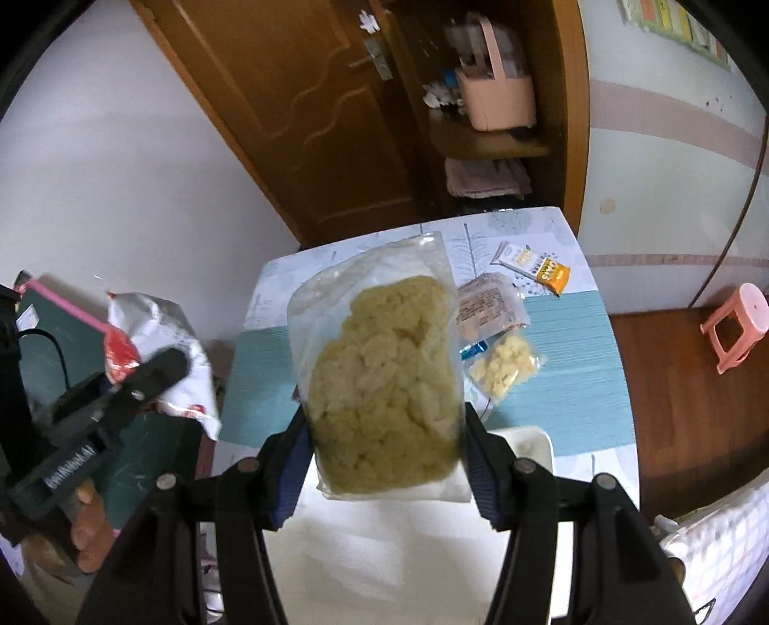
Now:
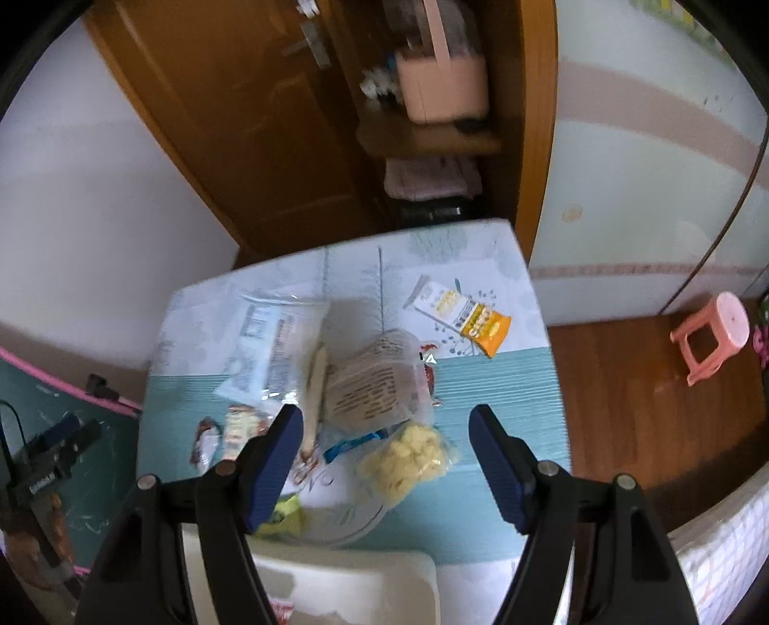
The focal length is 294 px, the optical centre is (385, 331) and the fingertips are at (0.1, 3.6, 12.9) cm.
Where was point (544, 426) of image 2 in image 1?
[603, 348]
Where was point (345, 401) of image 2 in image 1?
[463, 313]
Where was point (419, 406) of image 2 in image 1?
[516, 318]
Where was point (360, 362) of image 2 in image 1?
[469, 289]
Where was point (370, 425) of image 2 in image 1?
[479, 333]
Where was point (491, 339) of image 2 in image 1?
[558, 281]
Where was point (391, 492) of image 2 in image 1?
[498, 388]
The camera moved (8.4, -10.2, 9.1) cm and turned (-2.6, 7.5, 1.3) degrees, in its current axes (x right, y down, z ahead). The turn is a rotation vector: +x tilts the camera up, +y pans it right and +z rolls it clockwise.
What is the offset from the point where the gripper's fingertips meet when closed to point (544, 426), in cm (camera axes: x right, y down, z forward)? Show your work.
Match in image 1: (603, 348)
Lens distortion: too large to triangulate
Depth: about 26.2 cm
Right of the camera: about 16.6 cm
Down from the camera: about 9.9 cm
Offset = (right, down, depth) - fingertips = (16.6, 9.9, 26.2) - (0.1, 3.6, 12.9) = (16.5, 6.3, 13.3) cm
Between the fingers? no
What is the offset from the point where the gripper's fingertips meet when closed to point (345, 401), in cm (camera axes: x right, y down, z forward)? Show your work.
Match in image 1: (463, 313)
Lens distortion: small
Corrected for the turn = (463, 313) rotated by (2.6, -7.5, -1.3) degrees = (423, 299)
Parallax in y = 299 - 401 = -102 px
Pixels from centre = 299 - 331 = -32 px
Depth = (focal length * move down - pixels from centre * move ahead) / parallax = (294 * (-10.2) - (-32) * 9.1) / (-102) = (-2998.8 - (-291.2)) / (-102) = -2707.6 / (-102) = 26.5 cm
Right of the camera: about -3.7 cm
Down from the camera: about 6.5 cm
Offset = (right, down, depth) - fingertips = (-3.7, 6.5, 26.5) - (0.1, 3.6, 12.9) = (-3.8, 2.9, 13.6) cm
Between the fingers? no
